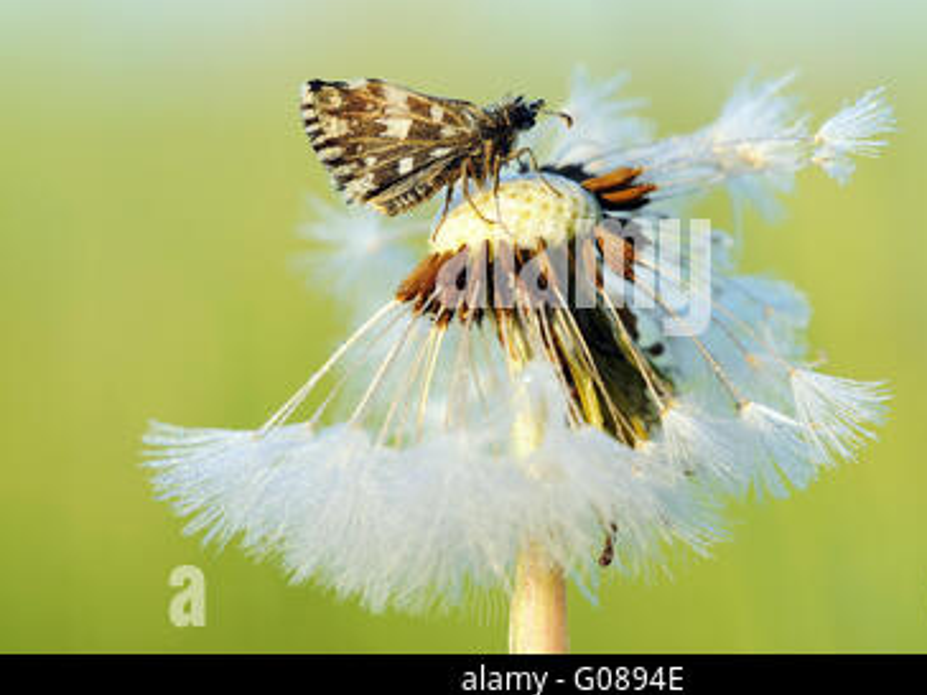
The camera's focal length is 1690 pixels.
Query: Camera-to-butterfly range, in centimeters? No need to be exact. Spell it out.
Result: Nine centimetres.
